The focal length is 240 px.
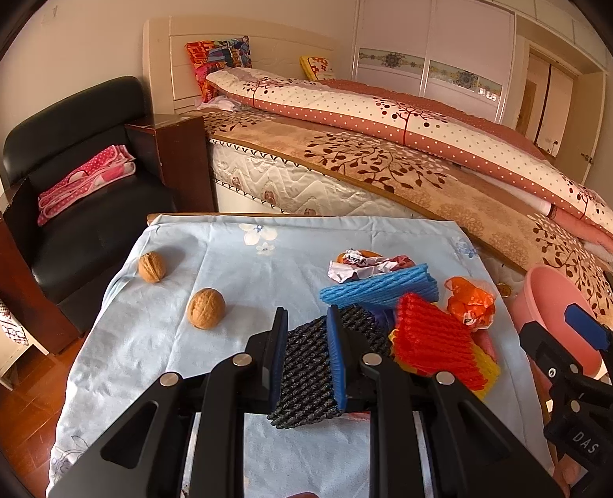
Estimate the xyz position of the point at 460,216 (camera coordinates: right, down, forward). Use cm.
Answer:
(30.6, -6.6, 41.1)

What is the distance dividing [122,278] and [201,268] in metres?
0.10

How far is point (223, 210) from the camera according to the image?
3.012ft

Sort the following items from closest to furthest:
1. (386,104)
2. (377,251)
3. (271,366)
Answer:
(271,366) → (377,251) → (386,104)

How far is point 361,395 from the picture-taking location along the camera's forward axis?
65 millimetres

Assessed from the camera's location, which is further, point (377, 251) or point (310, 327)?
point (377, 251)

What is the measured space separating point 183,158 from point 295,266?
2.116ft

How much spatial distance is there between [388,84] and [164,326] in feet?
9.57

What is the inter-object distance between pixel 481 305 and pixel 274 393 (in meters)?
0.19

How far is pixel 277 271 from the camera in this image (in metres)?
0.27

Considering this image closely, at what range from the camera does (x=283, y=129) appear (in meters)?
0.69

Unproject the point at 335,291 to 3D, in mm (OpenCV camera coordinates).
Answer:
(22, 33, 187)

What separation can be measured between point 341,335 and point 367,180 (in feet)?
1.49

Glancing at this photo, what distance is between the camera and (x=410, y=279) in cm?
15.7

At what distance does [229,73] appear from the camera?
2.953ft

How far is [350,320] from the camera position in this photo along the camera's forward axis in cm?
17.3

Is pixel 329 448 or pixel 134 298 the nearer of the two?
pixel 329 448

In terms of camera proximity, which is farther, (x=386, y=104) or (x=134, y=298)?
(x=386, y=104)

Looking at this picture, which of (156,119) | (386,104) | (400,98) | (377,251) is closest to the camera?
(377,251)

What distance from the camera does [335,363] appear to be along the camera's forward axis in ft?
0.27

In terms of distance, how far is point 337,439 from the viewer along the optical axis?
141 mm

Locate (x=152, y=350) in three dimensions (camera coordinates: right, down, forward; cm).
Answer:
(-14.4, 9.5, 17.9)

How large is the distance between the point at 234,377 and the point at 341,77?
2.81 meters
